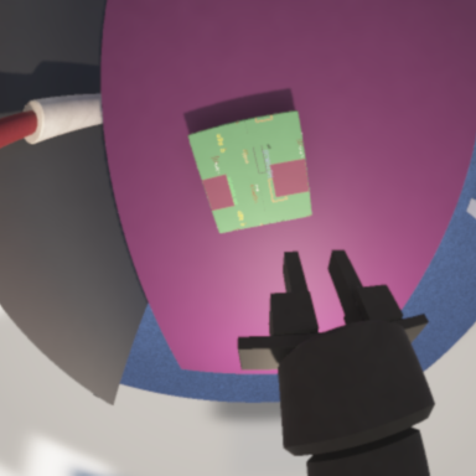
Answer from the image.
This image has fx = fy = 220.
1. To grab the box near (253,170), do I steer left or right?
left
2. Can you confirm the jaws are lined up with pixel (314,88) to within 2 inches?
nope
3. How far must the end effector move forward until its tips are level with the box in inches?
7.9 inches
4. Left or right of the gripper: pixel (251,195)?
left
